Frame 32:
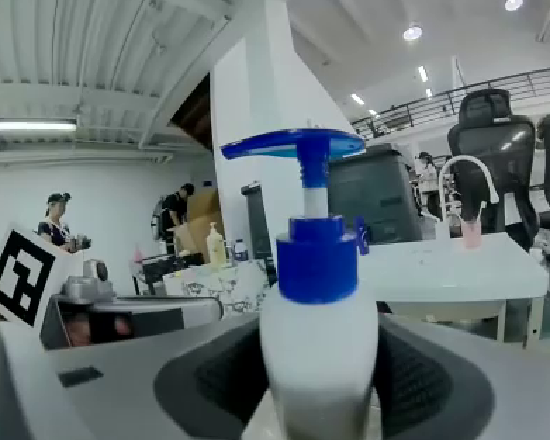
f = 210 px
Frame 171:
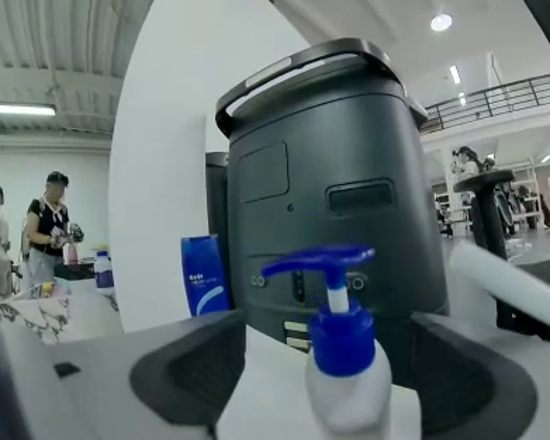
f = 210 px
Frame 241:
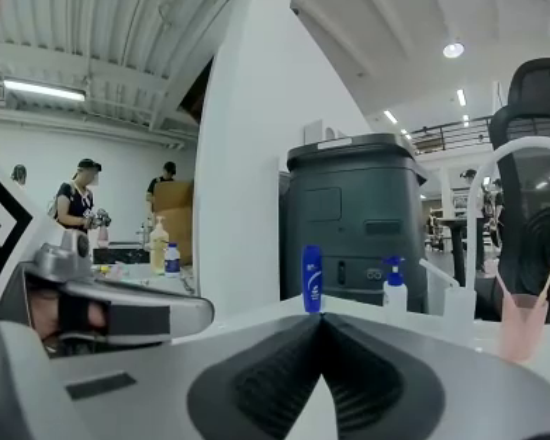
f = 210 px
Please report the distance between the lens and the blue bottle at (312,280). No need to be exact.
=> Roughly 22 in.
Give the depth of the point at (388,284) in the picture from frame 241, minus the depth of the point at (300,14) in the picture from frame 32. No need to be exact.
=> -138 in.
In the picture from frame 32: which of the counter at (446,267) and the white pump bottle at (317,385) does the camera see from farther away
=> The counter.
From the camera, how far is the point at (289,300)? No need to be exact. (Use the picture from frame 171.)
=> Roughly 18 in.
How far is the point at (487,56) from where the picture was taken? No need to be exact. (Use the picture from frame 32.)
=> Roughly 109 in.
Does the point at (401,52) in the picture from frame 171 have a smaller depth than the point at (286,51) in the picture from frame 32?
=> No.
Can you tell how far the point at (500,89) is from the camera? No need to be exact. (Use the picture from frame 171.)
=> Roughly 106 in.
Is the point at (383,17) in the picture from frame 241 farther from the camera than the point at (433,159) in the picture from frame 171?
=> No.
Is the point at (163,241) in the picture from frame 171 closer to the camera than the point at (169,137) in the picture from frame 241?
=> Yes.
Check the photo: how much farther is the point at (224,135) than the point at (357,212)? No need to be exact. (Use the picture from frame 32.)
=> Roughly 31 in.
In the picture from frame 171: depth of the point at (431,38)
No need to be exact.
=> Roughly 122 in.
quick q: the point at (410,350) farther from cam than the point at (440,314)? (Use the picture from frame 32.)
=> No.
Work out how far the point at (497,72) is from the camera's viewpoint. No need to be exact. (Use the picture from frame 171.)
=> Roughly 102 in.
